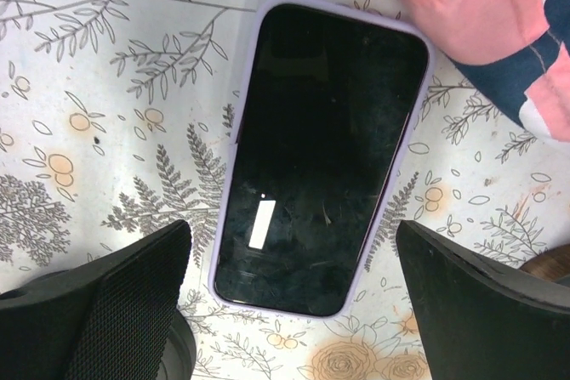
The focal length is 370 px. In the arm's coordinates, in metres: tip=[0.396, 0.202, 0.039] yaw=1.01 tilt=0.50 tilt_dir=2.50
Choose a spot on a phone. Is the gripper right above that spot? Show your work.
Phone: pixel (341, 60)
Spot straight below the gripper: (292, 203)
Offset right in the image ~ 0.022 m
Offset up in the image ~ 0.063 m
Image right, in the arm's axes = (cos(yaw), sin(yaw)) = (cos(1.01), sin(1.01)) = (0.532, 0.847)
Image up, in the arm's axes = (-sin(yaw), cos(yaw)) = (-0.847, 0.532)
Move = offset right * image right + offset up * image up = 0.022 * (0.532, 0.847) + 0.063 * (-0.847, 0.532) = (-0.042, 0.052) m
New position = tip + move = (0.396, 0.202) + (-0.042, 0.052) = (0.354, 0.254) m
Distance to move = sqrt((-0.042)**2 + 0.052**2) = 0.067 m
Lined up (within 0.02 m)? 0.067 >= 0.02, so no
